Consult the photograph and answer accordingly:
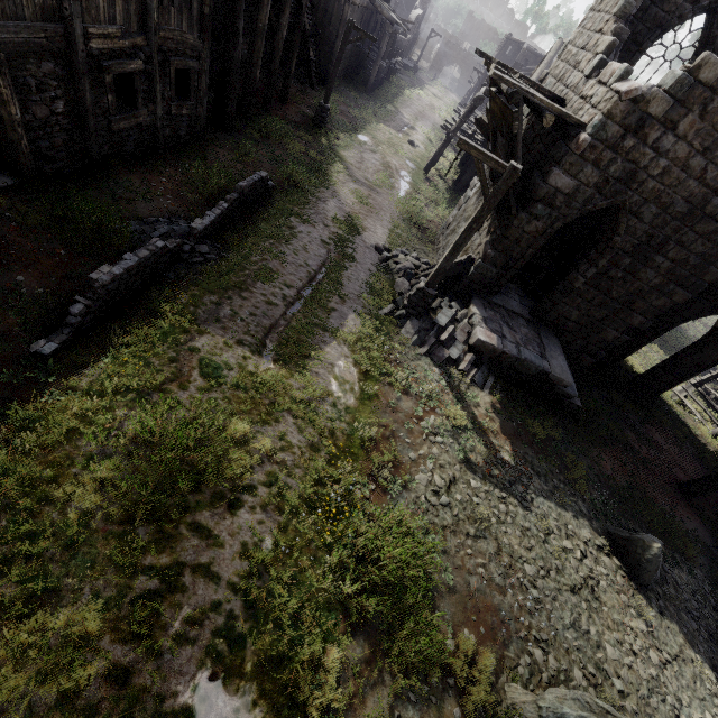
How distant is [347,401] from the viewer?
24.7ft

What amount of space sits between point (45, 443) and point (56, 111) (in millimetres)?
7382

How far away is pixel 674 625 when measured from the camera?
768 cm

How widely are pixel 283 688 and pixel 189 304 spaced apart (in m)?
6.45

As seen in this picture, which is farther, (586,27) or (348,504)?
(586,27)

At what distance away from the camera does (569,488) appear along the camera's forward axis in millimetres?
9086

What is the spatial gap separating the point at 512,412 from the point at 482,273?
4365mm

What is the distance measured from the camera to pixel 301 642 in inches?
176

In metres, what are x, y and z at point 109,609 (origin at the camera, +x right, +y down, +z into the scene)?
(-2.70, 2.71, 3.88)

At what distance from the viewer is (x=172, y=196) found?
9.86m

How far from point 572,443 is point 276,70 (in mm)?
19974

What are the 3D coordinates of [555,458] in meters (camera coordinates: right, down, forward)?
(5.32, 2.68, 9.70)

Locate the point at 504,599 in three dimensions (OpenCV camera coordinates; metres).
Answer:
(2.49, 4.12, 6.15)

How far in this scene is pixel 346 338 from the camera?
29.0 feet

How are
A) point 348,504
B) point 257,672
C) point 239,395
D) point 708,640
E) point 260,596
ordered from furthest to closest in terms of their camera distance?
point 708,640
point 239,395
point 348,504
point 260,596
point 257,672

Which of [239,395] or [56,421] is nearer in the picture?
[56,421]

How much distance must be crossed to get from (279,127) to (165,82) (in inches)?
265

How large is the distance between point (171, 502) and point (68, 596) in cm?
130

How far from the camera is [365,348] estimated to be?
354 inches

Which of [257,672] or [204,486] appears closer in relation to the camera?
[257,672]

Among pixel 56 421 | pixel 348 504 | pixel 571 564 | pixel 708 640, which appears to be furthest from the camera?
pixel 708 640

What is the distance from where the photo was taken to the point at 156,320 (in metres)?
6.70

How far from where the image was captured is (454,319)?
36.1 ft
